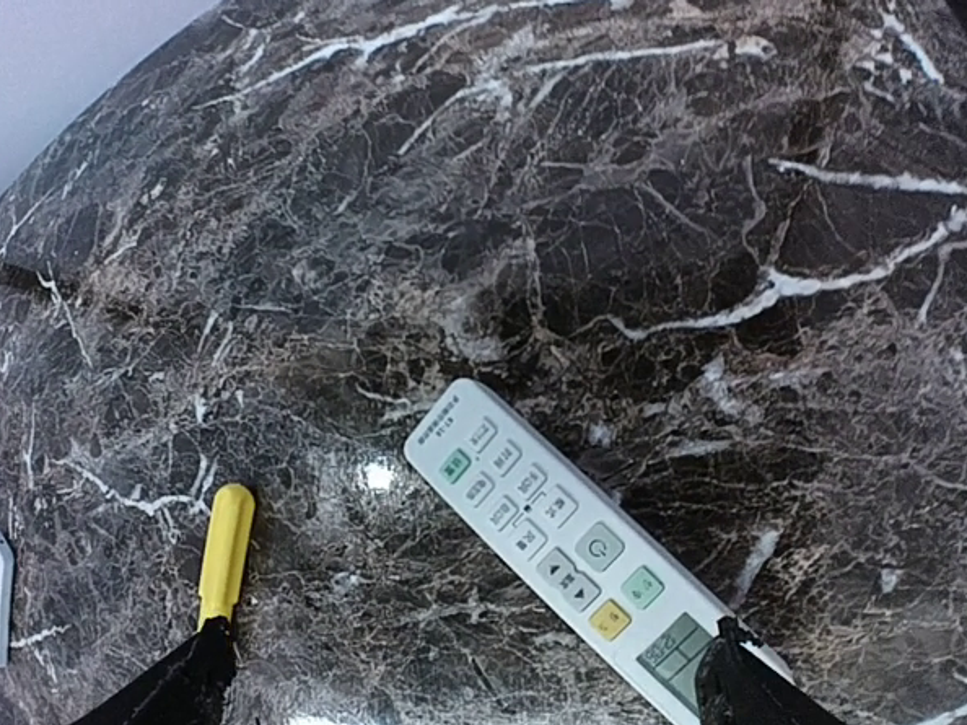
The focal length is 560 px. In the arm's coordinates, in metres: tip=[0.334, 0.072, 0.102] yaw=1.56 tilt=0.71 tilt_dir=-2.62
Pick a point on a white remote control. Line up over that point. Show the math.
White remote control: at (637, 606)
Going straight down, the gripper lands at: (560, 598)
Gap right in the image ≈ 0.023 m
Gap up in the image ≈ -0.002 m
Image right, in the arm's axes = (cos(yaw), sin(yaw)) = (cos(1.56), sin(1.56)) = (0.011, 1.000)
Image up, in the arm's axes = (-sin(yaw), cos(yaw)) = (-1.000, 0.011)
Move = gap right * image right + gap up * image up = 0.023 * (0.011, 1.000) + (-0.002) * (-1.000, 0.011) = (0.002, 0.023) m
New position = tip + move = (0.334, 0.072) + (0.002, 0.023) = (0.336, 0.095) m
Length of the move = sqrt(0.002^2 + 0.023^2) = 0.023 m
Lined up to begin with (within 0.02 m)? 0.023 >= 0.02, so no
